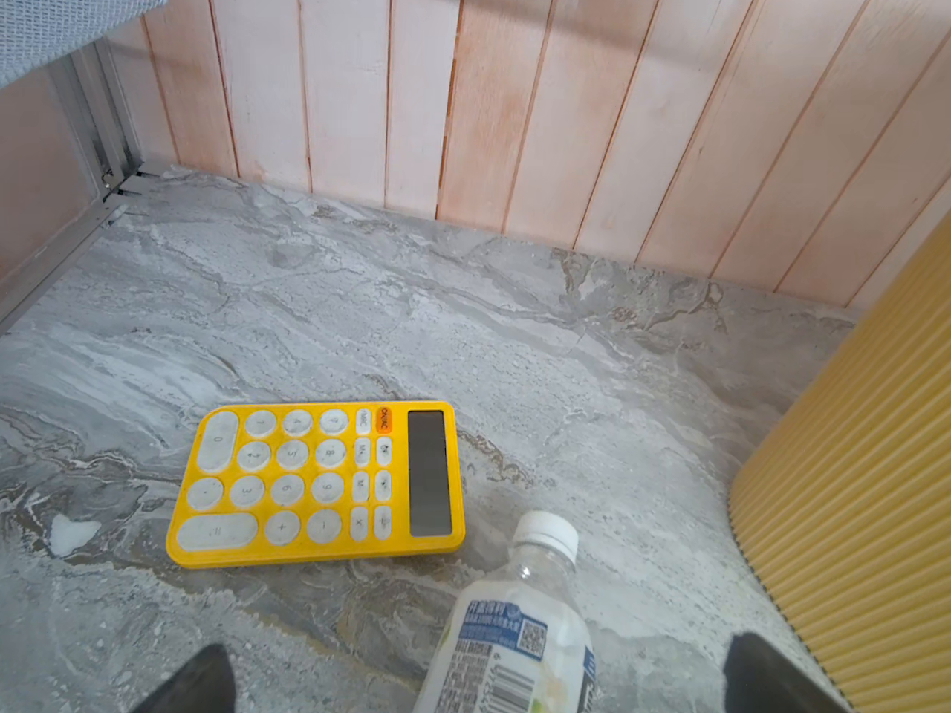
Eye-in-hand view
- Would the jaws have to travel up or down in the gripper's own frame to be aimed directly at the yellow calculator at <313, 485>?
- down
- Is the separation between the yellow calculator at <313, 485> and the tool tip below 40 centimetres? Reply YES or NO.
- YES
